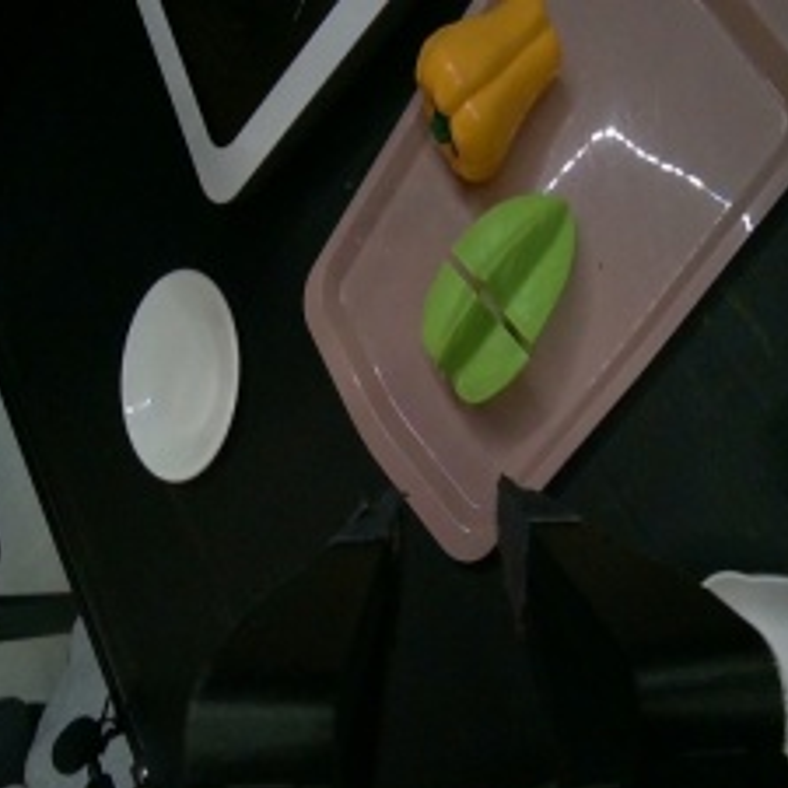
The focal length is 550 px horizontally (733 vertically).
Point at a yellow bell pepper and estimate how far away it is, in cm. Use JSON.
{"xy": [478, 75], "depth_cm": 22.6}
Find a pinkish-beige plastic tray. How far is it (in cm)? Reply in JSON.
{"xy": [667, 127], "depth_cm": 23.2}
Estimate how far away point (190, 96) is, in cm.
31.0
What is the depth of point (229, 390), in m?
0.328
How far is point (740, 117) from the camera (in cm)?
22.0
